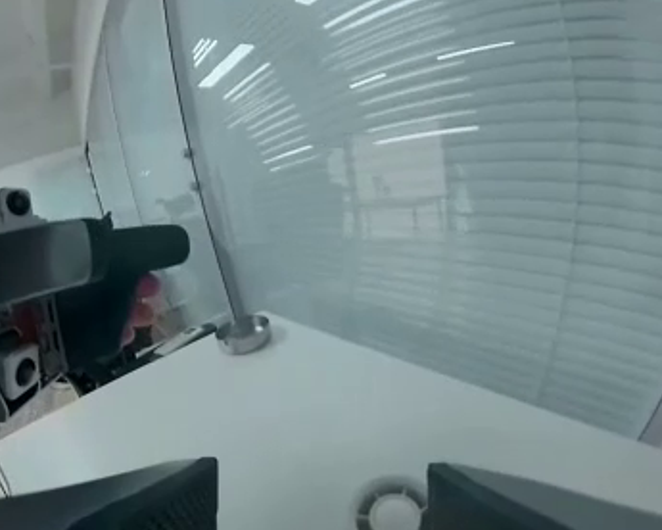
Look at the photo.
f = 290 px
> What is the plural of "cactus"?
Cacti or cactuses
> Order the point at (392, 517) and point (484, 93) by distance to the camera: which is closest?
point at (392, 517)
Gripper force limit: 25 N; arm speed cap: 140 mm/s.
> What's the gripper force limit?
25 N
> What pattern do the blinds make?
They form rows of pale horizontal slats behind the glass.
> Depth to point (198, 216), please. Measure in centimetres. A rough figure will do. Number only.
94
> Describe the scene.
A white table stands beside a glass partition with pale blinds and bright light reflections. Dark gripper fingers show at the bottom edge, with a round pale object between them. On the left is some dark equipment, and a small round metallic dish sits near the table's edge.
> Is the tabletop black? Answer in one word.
White
